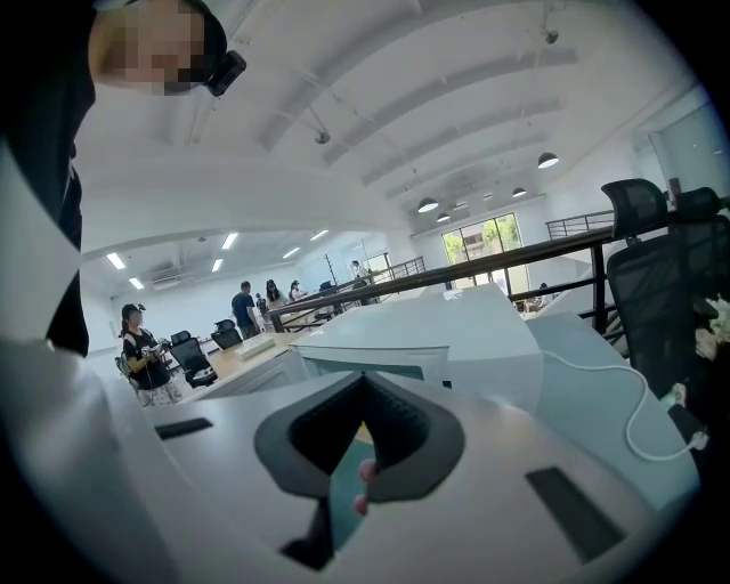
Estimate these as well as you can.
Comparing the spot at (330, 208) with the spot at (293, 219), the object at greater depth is the spot at (330, 208).
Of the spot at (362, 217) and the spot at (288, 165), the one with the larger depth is the spot at (362, 217).
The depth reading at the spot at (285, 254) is four hundred ninety-nine centimetres.
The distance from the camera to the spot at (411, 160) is three hundred sixty-one centimetres.
